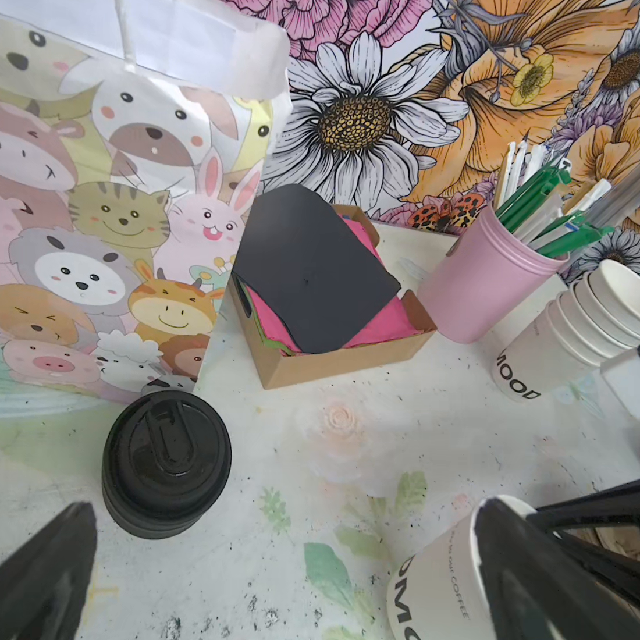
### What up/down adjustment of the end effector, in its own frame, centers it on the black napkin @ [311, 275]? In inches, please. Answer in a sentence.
Move 3.2in down.

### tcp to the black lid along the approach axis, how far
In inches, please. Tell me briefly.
The black lid: 4.9in.

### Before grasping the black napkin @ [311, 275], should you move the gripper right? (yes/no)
Yes.

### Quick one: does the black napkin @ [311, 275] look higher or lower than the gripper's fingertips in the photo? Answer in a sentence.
In the photo, the black napkin @ [311, 275] appears higher than the gripper's fingertips.

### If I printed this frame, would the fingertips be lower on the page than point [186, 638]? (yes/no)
No.

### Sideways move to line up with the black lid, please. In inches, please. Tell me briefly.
Estimate: 3.2in left.

